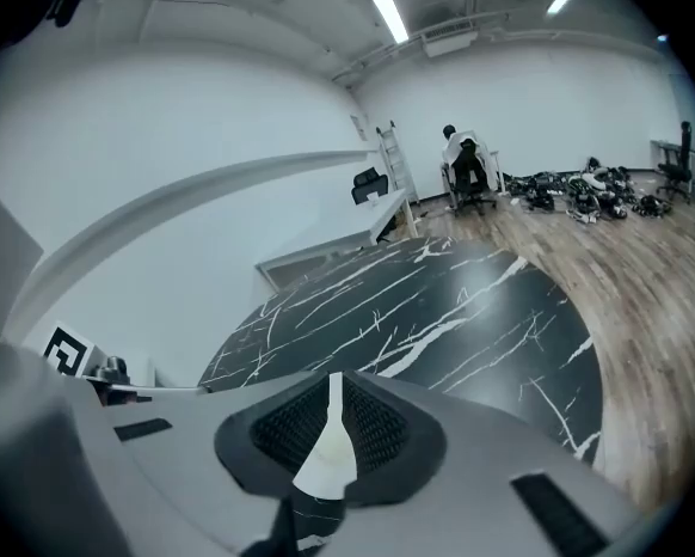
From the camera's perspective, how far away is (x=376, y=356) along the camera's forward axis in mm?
252

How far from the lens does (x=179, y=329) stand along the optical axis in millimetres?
806

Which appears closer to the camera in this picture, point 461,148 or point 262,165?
point 262,165

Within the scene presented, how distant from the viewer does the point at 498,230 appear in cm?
163.6

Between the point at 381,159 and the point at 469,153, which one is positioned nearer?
the point at 469,153

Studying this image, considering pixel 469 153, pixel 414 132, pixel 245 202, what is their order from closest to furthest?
pixel 245 202, pixel 469 153, pixel 414 132

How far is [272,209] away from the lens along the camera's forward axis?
1.44 meters

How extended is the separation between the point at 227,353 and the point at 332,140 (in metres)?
2.67

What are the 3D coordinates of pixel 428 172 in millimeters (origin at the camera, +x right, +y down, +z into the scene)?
(1713, -2216, 3322)

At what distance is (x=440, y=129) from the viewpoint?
2739 mm

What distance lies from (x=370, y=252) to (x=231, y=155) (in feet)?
4.24

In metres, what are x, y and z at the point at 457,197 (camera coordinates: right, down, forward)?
(1.875, -1.354, 2.652)

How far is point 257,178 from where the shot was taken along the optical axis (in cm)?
131.3

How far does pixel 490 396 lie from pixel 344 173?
2821 mm

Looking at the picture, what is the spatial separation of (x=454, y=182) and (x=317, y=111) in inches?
81.49

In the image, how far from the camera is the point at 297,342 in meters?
0.35

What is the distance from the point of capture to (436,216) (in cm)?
269.7

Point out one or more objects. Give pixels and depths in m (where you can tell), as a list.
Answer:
- seated person (462,161): 1.804 m
- plate (326,451)
